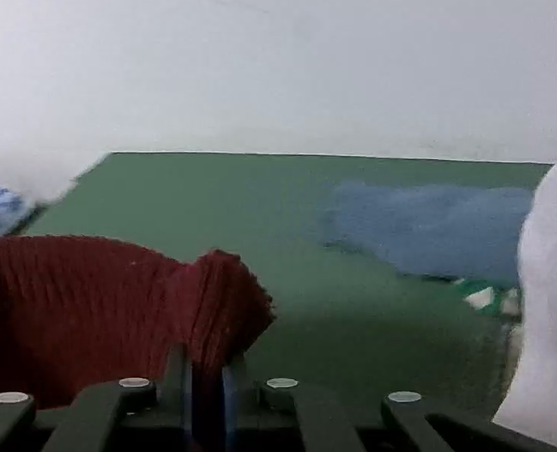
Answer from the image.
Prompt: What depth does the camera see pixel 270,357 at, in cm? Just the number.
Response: 32

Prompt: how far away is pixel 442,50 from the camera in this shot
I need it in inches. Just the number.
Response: 14

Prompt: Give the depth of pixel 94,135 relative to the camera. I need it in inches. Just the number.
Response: 25

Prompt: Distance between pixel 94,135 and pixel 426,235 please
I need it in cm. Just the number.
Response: 45

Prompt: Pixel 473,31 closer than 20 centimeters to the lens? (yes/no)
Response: No.

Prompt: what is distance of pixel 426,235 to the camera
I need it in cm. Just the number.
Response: 33

